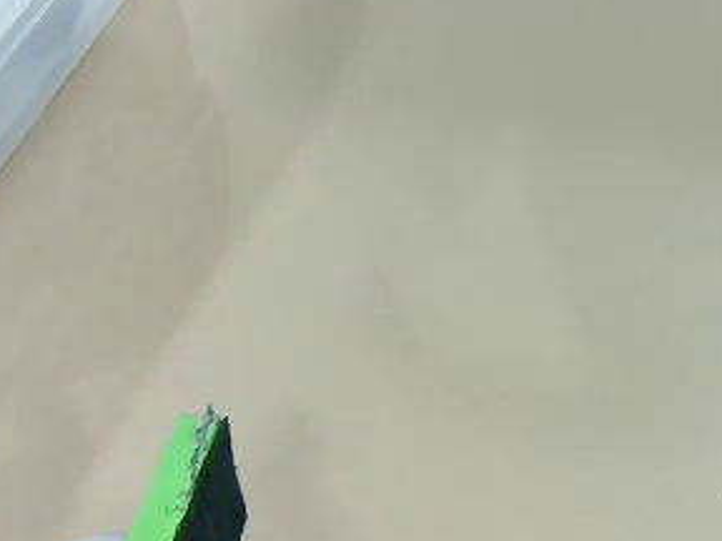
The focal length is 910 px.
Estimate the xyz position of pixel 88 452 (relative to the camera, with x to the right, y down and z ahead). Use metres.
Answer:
(-0.107, 0.071, 0.342)

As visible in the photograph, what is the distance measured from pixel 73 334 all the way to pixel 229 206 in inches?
3.30

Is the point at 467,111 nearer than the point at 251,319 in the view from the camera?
No

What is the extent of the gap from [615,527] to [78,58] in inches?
12.06

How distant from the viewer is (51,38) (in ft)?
1.16

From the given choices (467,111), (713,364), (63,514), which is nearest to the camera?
(63,514)

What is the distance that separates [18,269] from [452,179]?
0.19 m

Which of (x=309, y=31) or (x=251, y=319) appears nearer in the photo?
(x=251, y=319)

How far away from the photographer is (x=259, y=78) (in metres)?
0.40

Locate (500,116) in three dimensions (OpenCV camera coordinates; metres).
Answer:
(0.062, -0.069, 0.398)

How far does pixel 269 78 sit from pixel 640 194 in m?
0.17

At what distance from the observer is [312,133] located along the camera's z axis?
1.283 ft

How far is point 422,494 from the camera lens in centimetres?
34.1

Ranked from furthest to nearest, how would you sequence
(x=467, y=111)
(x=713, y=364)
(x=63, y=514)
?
(x=467, y=111) → (x=713, y=364) → (x=63, y=514)

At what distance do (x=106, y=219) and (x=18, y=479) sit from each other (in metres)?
0.11

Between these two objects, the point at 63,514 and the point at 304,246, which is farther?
the point at 304,246

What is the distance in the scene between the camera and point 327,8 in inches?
16.27

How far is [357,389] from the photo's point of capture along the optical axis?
1.161 feet

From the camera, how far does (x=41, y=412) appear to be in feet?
1.13

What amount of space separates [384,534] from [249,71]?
0.683 ft

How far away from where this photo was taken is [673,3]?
1.394 ft

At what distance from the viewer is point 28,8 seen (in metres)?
0.32

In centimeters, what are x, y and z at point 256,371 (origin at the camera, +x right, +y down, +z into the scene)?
(-4.1, 4.0, 35.5)
